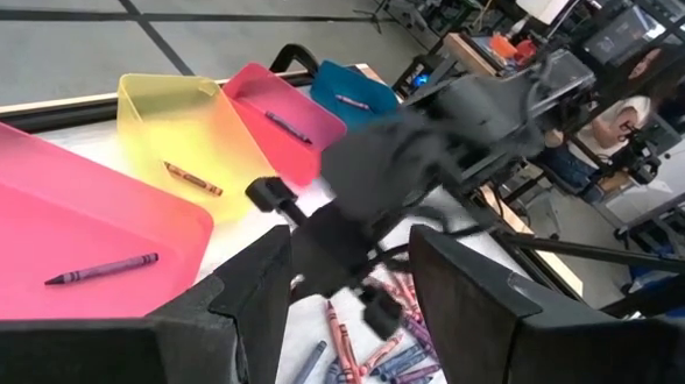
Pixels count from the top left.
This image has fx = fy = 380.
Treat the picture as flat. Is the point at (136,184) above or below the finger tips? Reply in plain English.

In the picture, the point at (136,184) is above the finger tips.

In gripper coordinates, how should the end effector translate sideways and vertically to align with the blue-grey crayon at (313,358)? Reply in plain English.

To center the blue-grey crayon at (313,358) on the tool axis, the gripper moves 1.3 centimetres to the left and 26.7 centimetres down.

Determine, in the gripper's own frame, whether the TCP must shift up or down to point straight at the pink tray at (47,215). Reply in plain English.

For pointing at the pink tray at (47,215), the required vertical shift in the gripper's frame is down.

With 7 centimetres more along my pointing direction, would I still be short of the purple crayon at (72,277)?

Yes

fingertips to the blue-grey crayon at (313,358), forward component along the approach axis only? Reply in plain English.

Depth-wise, along the approach, the blue-grey crayon at (313,358) lies in front of the fingers by 21.8 centimetres.

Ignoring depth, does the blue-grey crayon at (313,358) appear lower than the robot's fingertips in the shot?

Yes.

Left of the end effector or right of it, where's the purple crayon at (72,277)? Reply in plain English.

The lateral correction needed for the purple crayon at (72,277) is to the left.

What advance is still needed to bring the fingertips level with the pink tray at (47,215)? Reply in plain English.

The forward distance from the fingertips along the tool axis to the pink tray at (47,215) is 22.3 centimetres.

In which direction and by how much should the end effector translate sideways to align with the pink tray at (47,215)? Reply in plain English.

In the left-right direction, the pink tray at (47,215) is displaced from the claw by 26.6 centimetres to the left.

